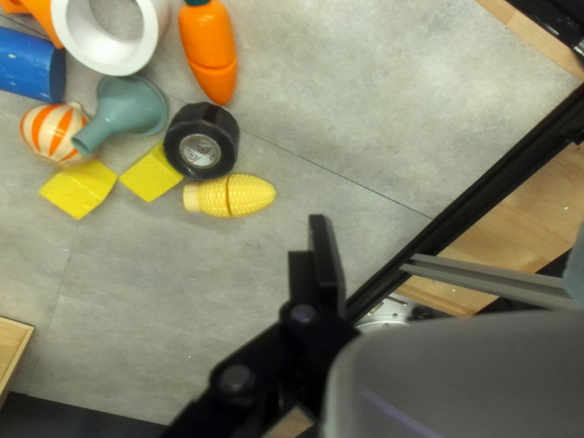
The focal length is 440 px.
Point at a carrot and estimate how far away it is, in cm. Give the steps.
Pixel: (209, 50)
Opposite edges: (186, 57), (235, 47)
Size in the image = sqrt((235 - 186)^2 + (57 - 47)^2) = 50 px
Real size: about 3.3 cm
Distance from the camera = focal length * real size / size in the image = 440 * 3.3 / 50 = 29.0 cm
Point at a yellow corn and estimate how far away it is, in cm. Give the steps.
Pixel: (230, 196)
Opposite edges: (182, 197), (275, 194)
Size in the image = sqrt((275 - 182)^2 + (197 - 194)^2) = 93 px
Real size: about 7.9 cm
Distance from the camera = focal length * real size / size in the image = 440 * 7.9 / 93 = 37.4 cm
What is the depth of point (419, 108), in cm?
33.9
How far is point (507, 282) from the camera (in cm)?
34.8
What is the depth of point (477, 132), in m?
0.351
